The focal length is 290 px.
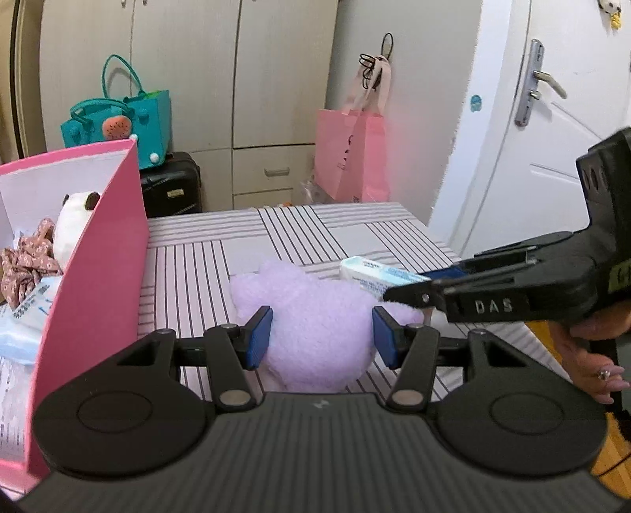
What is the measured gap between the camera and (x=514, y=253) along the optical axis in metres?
0.180

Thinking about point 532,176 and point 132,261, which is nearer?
point 132,261

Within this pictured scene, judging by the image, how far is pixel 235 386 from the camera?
0.212 feet

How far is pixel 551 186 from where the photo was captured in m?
0.652

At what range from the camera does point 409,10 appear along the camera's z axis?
1.744 feet

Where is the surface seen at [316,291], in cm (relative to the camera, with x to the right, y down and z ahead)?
(-0.1, 2.4, 15.0)

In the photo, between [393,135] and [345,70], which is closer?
[393,135]

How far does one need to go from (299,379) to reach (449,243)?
0.630m

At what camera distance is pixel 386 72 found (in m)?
0.641

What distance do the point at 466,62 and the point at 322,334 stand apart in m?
0.559

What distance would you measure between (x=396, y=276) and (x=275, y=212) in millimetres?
197

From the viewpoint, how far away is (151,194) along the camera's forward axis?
702mm

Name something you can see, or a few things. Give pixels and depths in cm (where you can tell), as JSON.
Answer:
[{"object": "striped table", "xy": [355, 233], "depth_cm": 34.6}, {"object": "panda toy", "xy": [71, 220], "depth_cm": 18.5}, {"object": "fluffy purple plush toy", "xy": [315, 311], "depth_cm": 14.1}, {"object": "flowered brown cloth", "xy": [27, 260]}, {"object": "blue-and-white tissue pack", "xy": [367, 272], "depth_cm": 21.5}, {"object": "pink box", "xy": [106, 252], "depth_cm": 14.3}]

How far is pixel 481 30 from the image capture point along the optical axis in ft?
1.224

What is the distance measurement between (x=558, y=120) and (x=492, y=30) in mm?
344

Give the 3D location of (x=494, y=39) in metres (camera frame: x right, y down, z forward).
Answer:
(0.337, -0.392, 0.385)

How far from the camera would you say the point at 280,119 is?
0.971 m

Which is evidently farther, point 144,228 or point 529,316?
point 144,228
